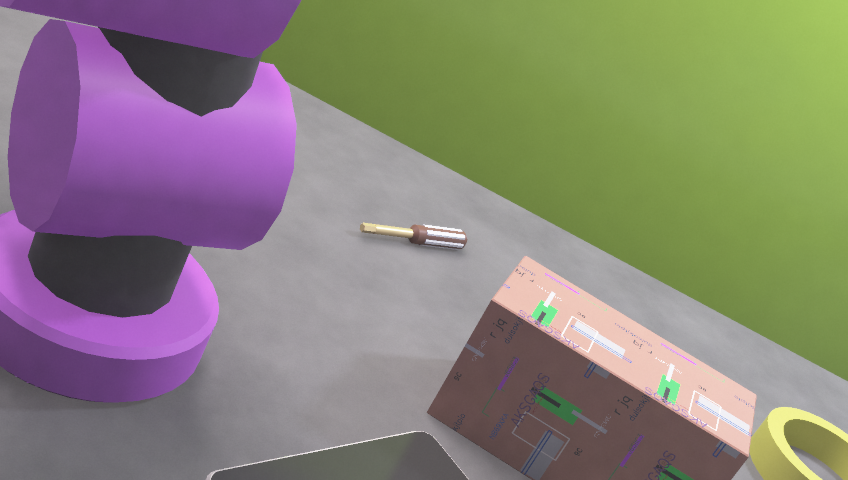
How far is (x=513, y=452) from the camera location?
2.013 ft

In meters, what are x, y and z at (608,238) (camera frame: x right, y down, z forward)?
(0.198, -0.002, 1.165)

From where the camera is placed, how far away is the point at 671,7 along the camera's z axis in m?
1.060

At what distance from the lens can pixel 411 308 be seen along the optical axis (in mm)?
716

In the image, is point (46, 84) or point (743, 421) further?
point (743, 421)

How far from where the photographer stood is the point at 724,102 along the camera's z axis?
1083mm

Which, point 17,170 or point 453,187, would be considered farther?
point 453,187

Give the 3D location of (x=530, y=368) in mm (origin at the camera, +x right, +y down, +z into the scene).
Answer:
(58, 70, 593)

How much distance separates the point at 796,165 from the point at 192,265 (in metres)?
0.718

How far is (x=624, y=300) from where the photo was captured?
34.32 inches

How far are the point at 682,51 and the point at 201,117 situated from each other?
0.707 metres

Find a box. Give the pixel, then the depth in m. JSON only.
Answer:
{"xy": [589, 391], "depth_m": 0.586}

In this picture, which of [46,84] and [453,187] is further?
[453,187]

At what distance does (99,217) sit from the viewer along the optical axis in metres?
0.470

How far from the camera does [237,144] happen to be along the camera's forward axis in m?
0.486

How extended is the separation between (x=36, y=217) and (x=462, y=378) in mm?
250

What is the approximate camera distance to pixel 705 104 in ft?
3.570

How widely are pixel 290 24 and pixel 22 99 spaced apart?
0.671m
